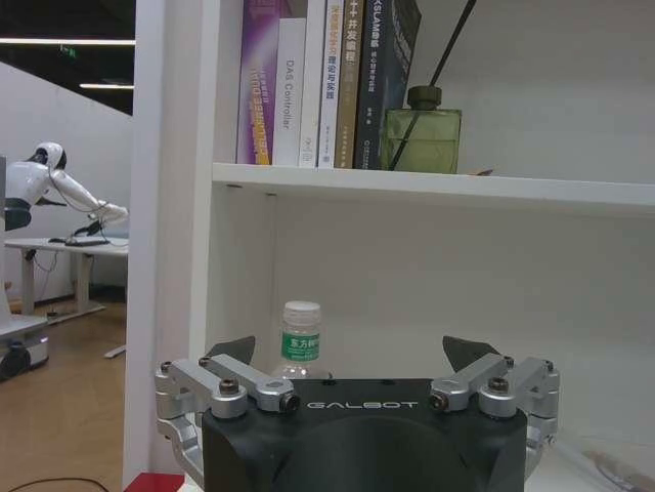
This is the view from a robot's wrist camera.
I want the one farther from the camera, the green-capped bottle @ column 302, row 341 or the point at column 90, row 323. point at column 90, row 323
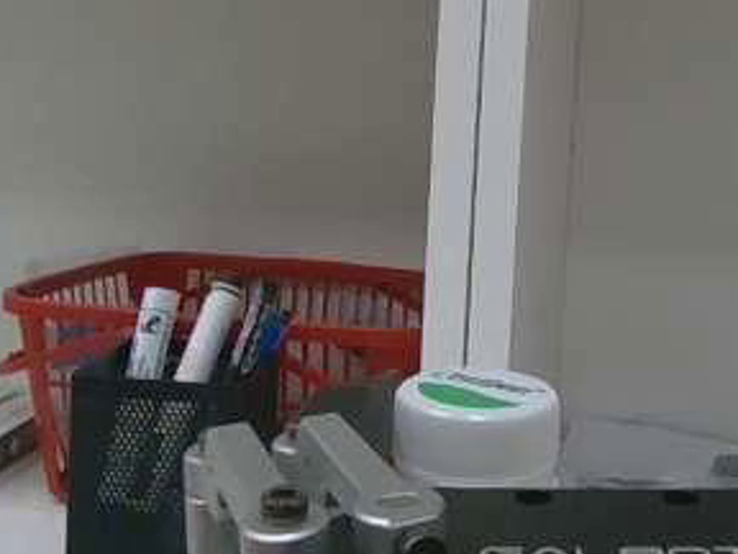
I want the one farther from the camera, the point at column 221, row 370 or the point at column 6, row 398. point at column 6, row 398
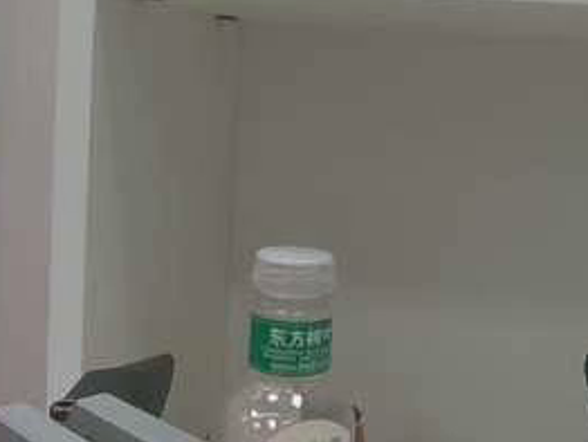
I want the one farther from the camera, the point at column 299, row 149 or the point at column 113, row 321. point at column 299, row 149
